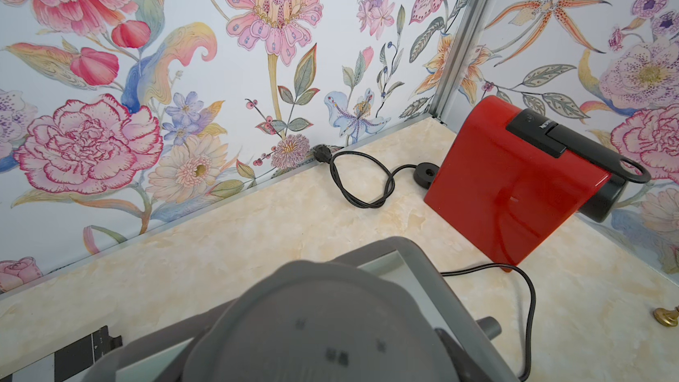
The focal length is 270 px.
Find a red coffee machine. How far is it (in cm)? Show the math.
Pixel: (521, 173)
Opposite edges: (497, 261), (569, 128)
Size in pixels = √((569 − 497)² + (261 − 128)²) = 151 px
Actual size ≈ 21.2 cm
Distance = focal length × actual size ÷ size in pixels = 270 × 21.2 ÷ 151 = 37.9 cm
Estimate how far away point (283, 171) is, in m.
0.589
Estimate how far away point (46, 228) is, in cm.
37.8
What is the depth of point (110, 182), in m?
0.391
